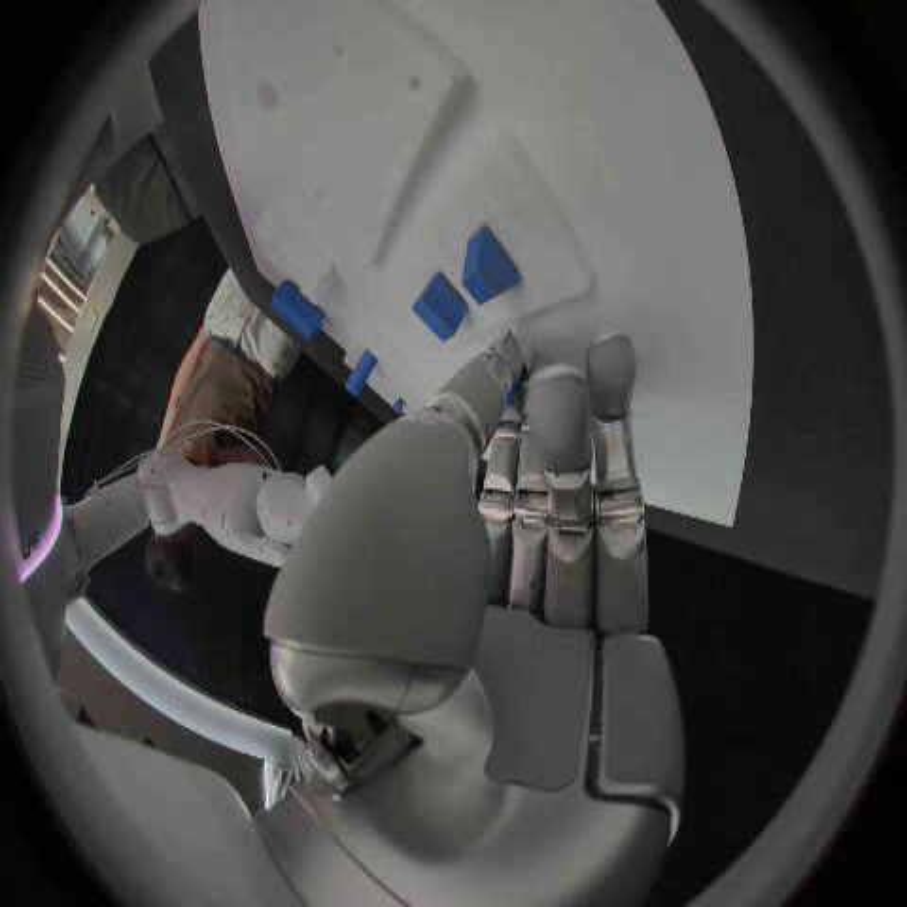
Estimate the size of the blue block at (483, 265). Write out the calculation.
Physical span ≈ 1.8 cm
Edge pixels: (468, 244), (502, 292)
Span in pixels = √((502 − 468)² + (292 − 244)²) = 59 px
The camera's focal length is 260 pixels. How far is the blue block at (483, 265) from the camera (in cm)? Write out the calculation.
Distance from the camera = focal length × physical span / span in pixels = 260 × 1.8 / 59 = 7.9 cm
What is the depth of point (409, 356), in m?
0.20
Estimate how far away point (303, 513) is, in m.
0.29
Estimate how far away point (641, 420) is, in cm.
11.3
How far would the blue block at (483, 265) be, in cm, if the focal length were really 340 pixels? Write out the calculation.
Distance from the camera = focal length × physical span / span in pixels = 340 × 1.8 / 59 = 10.4 cm
